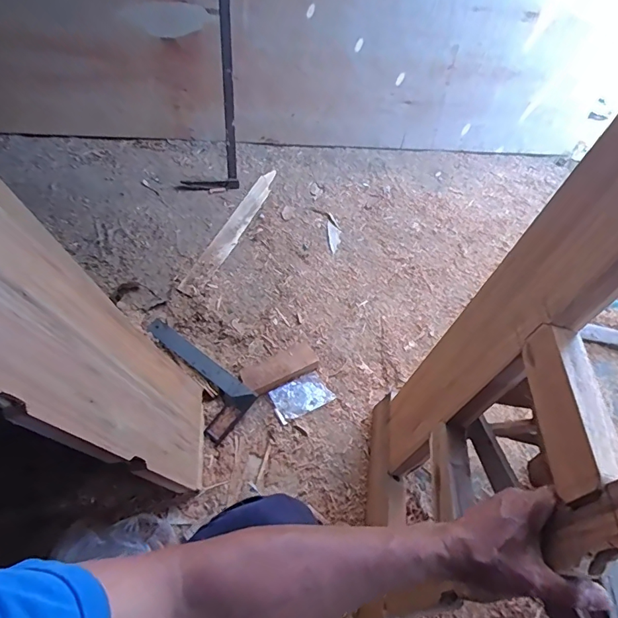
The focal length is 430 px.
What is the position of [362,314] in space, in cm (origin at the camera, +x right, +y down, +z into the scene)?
(14.0, 1.5, 111.3)

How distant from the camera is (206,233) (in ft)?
3.903

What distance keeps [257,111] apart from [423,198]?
602 mm

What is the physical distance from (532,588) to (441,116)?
151.8 centimetres

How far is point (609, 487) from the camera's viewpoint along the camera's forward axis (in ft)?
1.050

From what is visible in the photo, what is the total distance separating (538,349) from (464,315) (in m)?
0.198

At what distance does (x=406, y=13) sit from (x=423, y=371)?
112.9cm

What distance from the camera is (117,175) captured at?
4.296 feet

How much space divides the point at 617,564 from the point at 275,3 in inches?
53.50

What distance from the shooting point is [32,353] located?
49.0 cm

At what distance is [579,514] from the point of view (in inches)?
13.35

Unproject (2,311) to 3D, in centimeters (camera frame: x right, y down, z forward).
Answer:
(-33.2, 0.3, 46.3)

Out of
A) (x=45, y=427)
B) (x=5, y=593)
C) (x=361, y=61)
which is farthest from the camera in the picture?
(x=361, y=61)

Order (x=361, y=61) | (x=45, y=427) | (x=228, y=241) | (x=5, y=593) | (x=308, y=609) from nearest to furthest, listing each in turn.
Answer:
(x=5, y=593), (x=308, y=609), (x=45, y=427), (x=228, y=241), (x=361, y=61)

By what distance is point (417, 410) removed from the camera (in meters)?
0.714

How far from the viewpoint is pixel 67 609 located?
9.89 inches

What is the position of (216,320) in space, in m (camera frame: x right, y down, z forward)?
(-0.231, 0.029, 1.061)

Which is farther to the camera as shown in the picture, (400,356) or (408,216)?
(408,216)

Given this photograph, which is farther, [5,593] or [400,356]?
[400,356]

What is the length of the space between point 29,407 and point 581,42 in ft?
6.218

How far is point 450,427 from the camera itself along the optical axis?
595 millimetres

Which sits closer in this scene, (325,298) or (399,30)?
(325,298)

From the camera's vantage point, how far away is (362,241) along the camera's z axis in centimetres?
126.3
